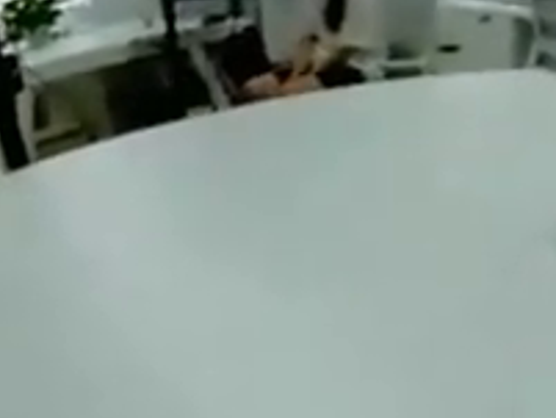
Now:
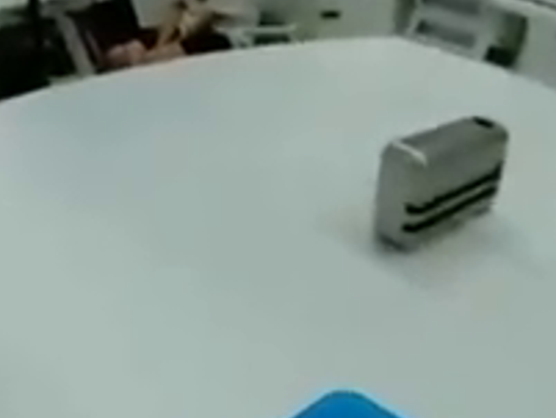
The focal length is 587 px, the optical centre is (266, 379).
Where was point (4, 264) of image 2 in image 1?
[255, 264]
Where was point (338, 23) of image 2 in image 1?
[458, 57]
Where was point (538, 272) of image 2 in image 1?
out of view
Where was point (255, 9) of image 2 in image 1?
[385, 43]
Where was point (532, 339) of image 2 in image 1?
out of view
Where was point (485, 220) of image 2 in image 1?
out of view
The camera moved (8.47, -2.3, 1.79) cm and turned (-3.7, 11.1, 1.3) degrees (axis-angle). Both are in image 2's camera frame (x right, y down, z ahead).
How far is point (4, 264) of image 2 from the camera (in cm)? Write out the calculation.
In image 1: (255, 264)
Lens distortion: too large to triangulate
Estimated depth ≈ 33.3 cm
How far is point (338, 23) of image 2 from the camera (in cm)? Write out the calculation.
In image 1: (458, 57)
Lens distortion: too large to triangulate
Estimated depth ≈ 268.2 cm
